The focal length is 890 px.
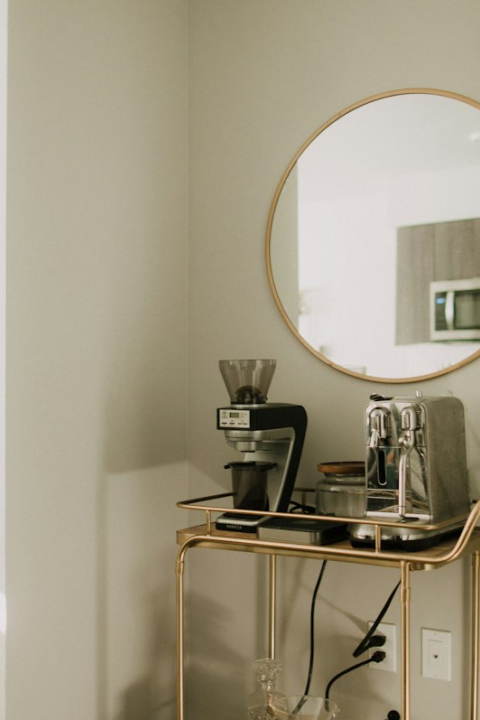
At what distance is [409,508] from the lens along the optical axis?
184 cm

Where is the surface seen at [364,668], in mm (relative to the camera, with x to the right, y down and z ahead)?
(316, 786, 2287)

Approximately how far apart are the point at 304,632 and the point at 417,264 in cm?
100

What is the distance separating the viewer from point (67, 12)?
216 centimetres

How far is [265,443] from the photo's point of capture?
6.75 ft

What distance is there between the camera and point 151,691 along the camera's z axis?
95.7 inches

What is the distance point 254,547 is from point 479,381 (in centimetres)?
68

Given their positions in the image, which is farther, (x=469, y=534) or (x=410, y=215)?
(x=410, y=215)

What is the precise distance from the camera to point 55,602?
207 centimetres

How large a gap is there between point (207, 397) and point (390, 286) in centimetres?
63

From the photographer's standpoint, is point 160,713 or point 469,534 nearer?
point 469,534

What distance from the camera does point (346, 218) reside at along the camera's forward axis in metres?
2.34

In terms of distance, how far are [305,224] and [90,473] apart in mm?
871

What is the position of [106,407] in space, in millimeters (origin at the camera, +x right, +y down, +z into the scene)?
(-344, 123, 2261)

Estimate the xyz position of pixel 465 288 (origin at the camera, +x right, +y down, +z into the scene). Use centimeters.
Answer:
(53, -17, 216)

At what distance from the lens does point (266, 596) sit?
2.44 metres

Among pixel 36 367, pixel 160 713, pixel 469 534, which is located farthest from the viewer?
pixel 160 713

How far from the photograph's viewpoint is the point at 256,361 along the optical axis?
7.02ft

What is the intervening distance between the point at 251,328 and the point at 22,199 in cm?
78

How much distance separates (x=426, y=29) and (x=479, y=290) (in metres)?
0.68

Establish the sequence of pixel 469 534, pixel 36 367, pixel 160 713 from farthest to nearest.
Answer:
1. pixel 160 713
2. pixel 36 367
3. pixel 469 534

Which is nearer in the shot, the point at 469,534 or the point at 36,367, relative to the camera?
the point at 469,534

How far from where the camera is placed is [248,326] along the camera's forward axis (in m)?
2.50
